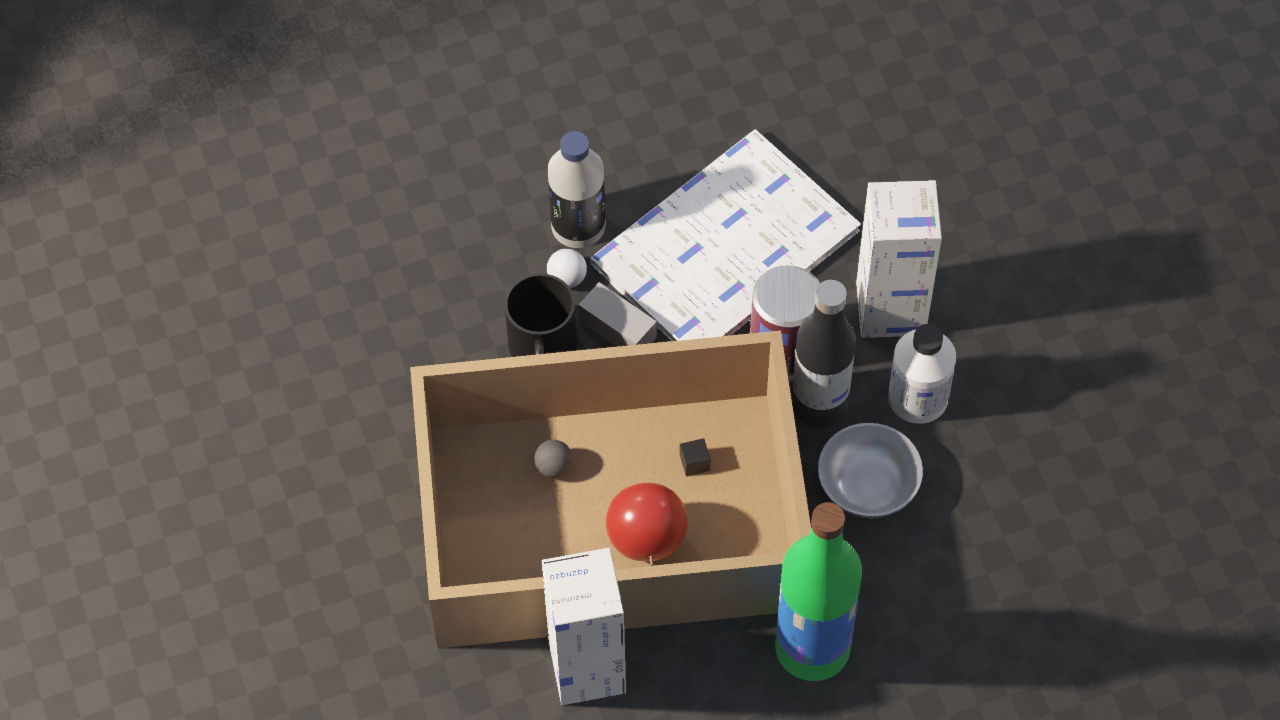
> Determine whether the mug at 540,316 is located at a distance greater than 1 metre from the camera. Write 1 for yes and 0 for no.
1
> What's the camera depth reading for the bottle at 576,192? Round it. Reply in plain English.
It's about 3.0 metres away.
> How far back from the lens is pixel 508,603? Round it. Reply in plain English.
2.8 metres, roughly.
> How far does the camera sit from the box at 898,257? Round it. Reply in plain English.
2.9 metres from the camera.
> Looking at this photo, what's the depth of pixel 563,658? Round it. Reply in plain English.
Pixel 563,658 sits about 2.7 metres away.
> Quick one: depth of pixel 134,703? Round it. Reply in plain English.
Its depth is about 2.8 metres.
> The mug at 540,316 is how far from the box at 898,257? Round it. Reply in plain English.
Somewhere around 0.4 metres.
